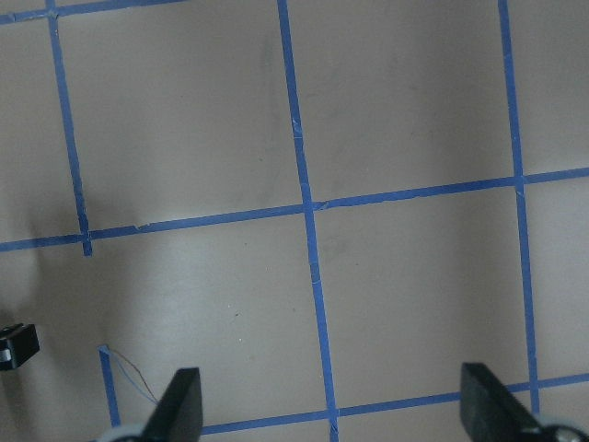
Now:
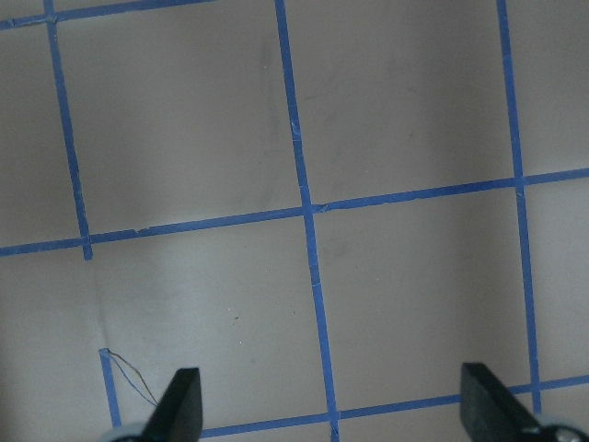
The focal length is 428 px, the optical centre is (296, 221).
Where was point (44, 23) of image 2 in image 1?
[45, 18]
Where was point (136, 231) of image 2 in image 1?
[136, 227]
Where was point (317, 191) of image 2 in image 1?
[318, 189]
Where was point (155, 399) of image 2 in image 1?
[155, 397]
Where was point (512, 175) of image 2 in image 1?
[512, 174]
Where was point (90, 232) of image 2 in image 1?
[90, 228]
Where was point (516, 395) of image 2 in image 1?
[515, 393]
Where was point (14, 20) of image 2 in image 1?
[15, 15]
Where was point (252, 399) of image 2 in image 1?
[251, 396]
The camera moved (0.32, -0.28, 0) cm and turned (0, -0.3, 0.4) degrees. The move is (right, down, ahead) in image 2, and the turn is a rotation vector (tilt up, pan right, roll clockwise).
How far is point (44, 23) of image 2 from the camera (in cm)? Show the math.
In image 1: (45, 18)
Lens distortion: small
Without the rotation = (45, 18) rotated by (0, 0.3, -0.4) degrees = (47, 20)
Shift in x = 47 - 44 = 3 px, too small to triangulate
Depth ≈ 45.0 cm
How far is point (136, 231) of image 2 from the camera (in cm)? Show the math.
In image 1: (136, 227)
Lens distortion: small
Without the rotation = (136, 227) rotated by (0, 0.3, -0.4) degrees = (139, 228)
Shift in x = 139 - 136 = 3 px, too small to triangulate
Depth ≈ 47.2 cm
